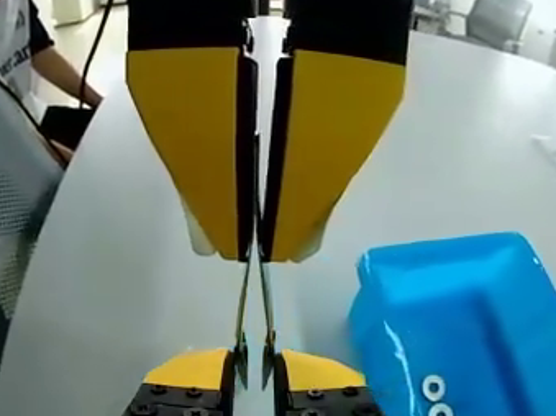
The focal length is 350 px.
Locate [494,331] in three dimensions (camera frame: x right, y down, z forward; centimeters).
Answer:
(14.2, 8.2, 18.5)

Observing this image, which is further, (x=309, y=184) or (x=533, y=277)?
(x=533, y=277)

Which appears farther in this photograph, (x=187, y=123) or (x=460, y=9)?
(x=460, y=9)

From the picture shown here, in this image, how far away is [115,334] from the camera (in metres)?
0.172

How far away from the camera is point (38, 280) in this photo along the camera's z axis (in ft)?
0.612

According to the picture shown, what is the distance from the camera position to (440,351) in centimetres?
17.8

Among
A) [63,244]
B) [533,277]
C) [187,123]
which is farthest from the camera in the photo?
[63,244]

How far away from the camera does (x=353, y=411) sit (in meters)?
0.070

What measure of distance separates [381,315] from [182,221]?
0.152 meters

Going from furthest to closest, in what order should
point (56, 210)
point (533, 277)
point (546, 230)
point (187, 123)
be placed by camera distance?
point (546, 230), point (56, 210), point (533, 277), point (187, 123)

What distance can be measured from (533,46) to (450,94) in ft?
9.149

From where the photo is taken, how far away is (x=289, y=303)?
0.200m

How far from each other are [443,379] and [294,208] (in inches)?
6.50

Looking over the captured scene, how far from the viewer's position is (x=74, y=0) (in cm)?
278.8

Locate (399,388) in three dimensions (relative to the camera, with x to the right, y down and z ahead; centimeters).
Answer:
(5.2, 7.7, 12.6)

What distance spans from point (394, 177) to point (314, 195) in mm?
248

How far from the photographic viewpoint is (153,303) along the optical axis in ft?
0.624

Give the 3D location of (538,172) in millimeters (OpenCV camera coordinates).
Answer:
(314, -39, 329)

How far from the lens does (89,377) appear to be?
0.495 ft

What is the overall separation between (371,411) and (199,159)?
0.069 meters

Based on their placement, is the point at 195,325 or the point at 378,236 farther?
the point at 378,236

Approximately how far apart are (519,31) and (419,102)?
88.64 inches

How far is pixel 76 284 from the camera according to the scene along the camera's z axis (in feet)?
0.626
